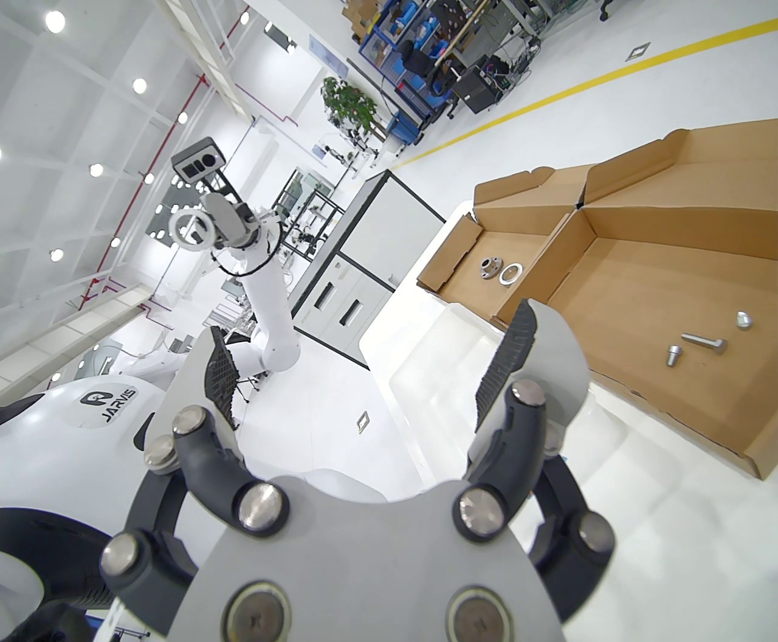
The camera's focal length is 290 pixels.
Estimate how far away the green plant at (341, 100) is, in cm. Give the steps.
Actual span ≈ 98.6 cm
Edges: (321, 88), (373, 118)
Apparent span = sqrt((373 - 321)^2 + (118 - 88)^2) = 60 px
Distance = focal length * actual span / apparent span = 290 * 98.6 / 60 = 476.6 cm
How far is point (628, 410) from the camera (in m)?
0.31
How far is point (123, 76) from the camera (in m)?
3.31
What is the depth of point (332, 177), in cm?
558.2
